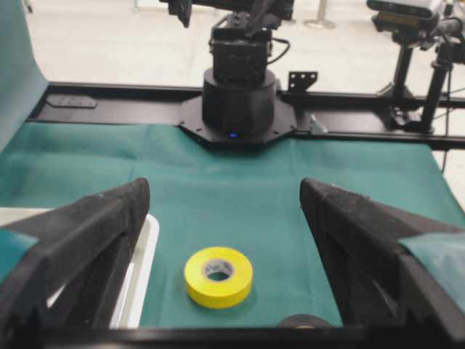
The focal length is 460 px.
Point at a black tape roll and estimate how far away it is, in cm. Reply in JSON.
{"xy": [302, 321], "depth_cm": 45.1}
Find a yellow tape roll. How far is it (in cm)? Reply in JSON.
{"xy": [219, 273], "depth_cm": 52.7}
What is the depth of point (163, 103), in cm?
91.8
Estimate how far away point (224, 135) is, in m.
0.764
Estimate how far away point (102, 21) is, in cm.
385.1
